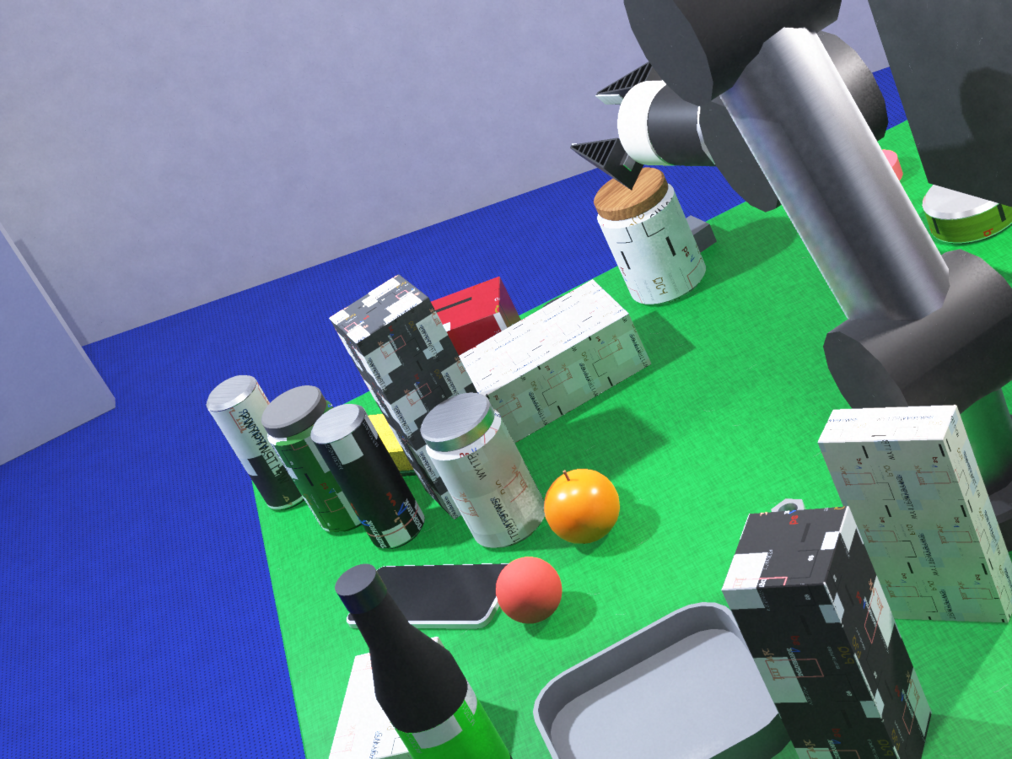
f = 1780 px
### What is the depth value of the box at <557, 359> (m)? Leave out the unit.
1.65

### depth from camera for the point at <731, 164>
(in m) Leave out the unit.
1.42

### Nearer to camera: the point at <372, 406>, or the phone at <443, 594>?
phone at <443, 594>

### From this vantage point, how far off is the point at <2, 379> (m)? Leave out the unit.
4.17

